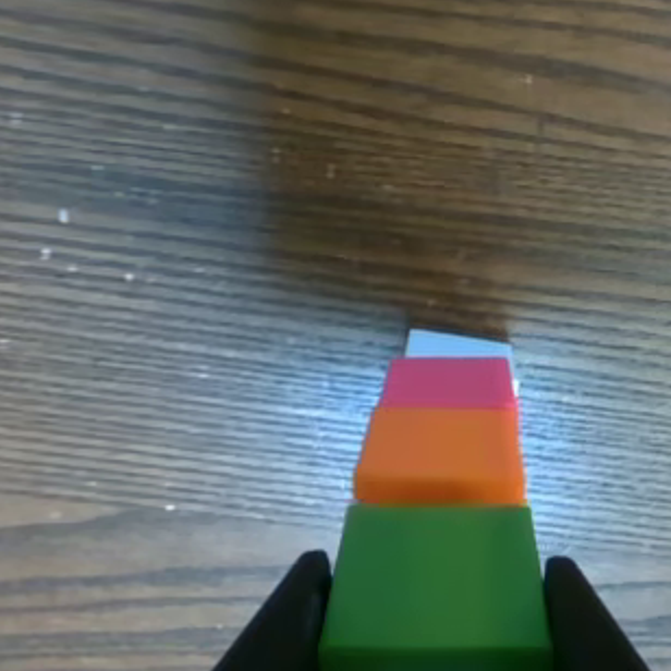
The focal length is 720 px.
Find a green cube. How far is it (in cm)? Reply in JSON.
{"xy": [436, 632], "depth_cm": 7.7}
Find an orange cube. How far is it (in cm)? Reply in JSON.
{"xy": [441, 454], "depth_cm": 11.0}
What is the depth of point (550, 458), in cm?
19.1
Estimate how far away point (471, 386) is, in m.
0.136
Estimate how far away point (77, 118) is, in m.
0.163
